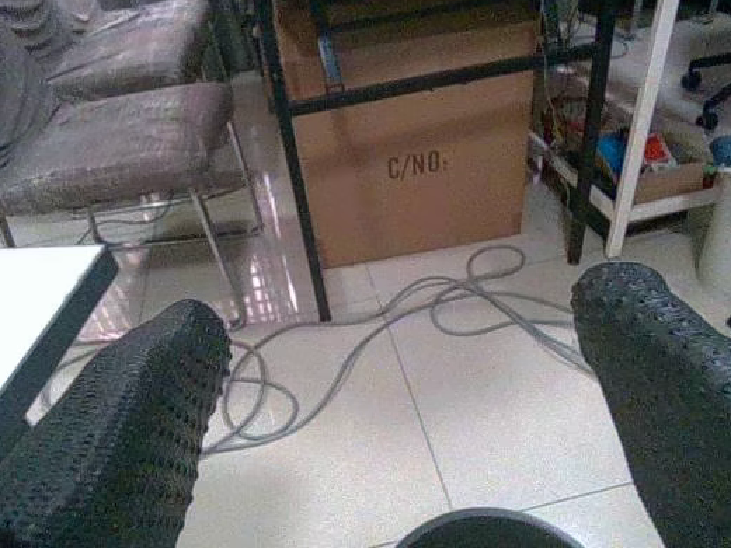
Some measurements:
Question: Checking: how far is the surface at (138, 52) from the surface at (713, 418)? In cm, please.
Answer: 169.9 cm

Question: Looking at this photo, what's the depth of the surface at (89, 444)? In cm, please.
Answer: 6.1 cm

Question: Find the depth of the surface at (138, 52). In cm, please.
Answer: 151.2 cm

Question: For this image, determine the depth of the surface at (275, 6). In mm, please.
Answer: 1112 mm

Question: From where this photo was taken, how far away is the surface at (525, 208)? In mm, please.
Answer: 1459 mm

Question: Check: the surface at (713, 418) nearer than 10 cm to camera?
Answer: yes

